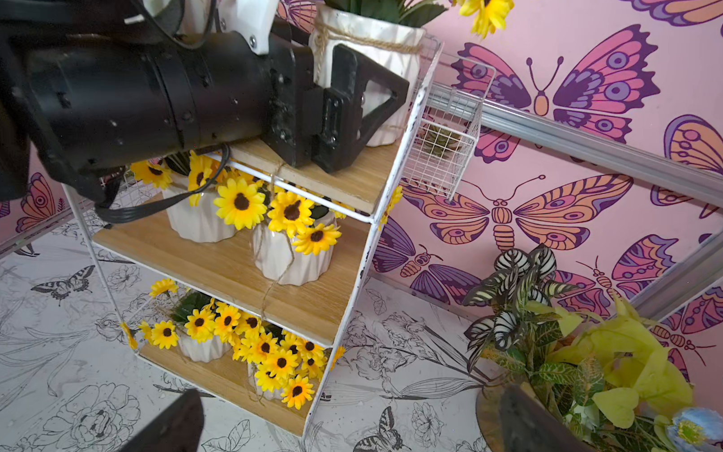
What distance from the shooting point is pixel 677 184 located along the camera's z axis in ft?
1.453

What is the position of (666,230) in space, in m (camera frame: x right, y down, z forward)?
(0.498, 0.008, 0.510)

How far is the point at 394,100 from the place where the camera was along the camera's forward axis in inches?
8.36

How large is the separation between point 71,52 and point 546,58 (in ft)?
1.742

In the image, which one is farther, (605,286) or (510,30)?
(605,286)

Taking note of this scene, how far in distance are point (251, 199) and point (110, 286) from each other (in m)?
0.510

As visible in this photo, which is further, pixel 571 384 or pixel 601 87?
pixel 601 87

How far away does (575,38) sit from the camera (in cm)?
42.9

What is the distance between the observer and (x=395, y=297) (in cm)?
68.4

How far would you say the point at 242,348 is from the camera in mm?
390

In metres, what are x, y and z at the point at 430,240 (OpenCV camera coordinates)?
(0.148, 0.031, 0.657)

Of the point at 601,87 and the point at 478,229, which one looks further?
the point at 478,229

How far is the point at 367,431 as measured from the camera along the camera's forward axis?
0.471 metres

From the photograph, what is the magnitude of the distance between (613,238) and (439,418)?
0.420m

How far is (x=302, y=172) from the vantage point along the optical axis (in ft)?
0.661

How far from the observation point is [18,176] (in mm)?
122

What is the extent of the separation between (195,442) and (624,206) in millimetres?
648
